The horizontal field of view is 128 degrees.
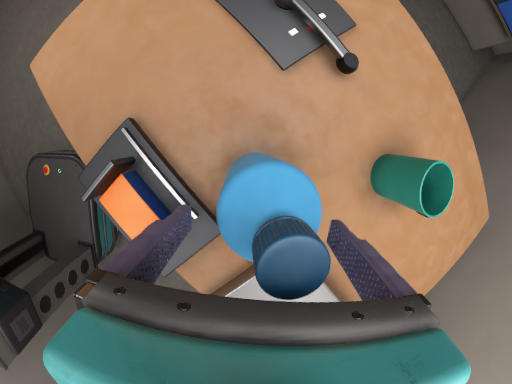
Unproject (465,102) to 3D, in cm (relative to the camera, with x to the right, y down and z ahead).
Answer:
(144.8, -61.9, 101.7)

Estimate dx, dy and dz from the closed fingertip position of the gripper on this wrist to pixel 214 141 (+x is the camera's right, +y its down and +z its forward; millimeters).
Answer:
(-58, -95, 81)

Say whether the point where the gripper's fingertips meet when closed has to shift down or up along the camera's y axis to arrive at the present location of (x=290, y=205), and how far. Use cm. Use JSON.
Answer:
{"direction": "up", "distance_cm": 2.3}

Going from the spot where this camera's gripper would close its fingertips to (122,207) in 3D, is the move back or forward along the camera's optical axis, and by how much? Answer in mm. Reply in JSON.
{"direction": "forward", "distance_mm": 31}

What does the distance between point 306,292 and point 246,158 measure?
0.15 meters

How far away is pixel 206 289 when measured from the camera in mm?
332

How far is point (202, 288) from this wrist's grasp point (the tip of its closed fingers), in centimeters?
19.6

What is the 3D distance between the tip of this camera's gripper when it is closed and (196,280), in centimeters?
18.8

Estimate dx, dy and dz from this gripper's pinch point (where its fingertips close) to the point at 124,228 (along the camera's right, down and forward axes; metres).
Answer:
(-0.164, 0.014, 0.037)

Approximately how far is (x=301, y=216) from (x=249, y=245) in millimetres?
34

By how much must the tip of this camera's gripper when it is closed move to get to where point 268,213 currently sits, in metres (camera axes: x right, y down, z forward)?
(0.002, -0.019, -0.087)

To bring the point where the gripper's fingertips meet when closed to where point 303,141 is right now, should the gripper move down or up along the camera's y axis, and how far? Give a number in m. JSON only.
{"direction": "up", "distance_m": 0.098}

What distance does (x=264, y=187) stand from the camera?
0.433ft

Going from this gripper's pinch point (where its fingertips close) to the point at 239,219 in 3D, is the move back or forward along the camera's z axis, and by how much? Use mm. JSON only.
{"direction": "back", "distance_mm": 75}

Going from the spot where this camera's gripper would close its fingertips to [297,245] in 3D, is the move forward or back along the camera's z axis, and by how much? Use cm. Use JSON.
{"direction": "back", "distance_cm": 12.1}

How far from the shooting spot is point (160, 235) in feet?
0.44

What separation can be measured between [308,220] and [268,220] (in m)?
0.03

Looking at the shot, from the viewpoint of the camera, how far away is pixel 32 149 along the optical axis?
93.8 centimetres

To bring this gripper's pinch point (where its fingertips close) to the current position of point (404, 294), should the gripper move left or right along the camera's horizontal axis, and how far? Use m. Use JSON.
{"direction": "right", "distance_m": 0.070}

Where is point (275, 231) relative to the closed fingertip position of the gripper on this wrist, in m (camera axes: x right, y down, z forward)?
(0.003, -0.014, -0.115)
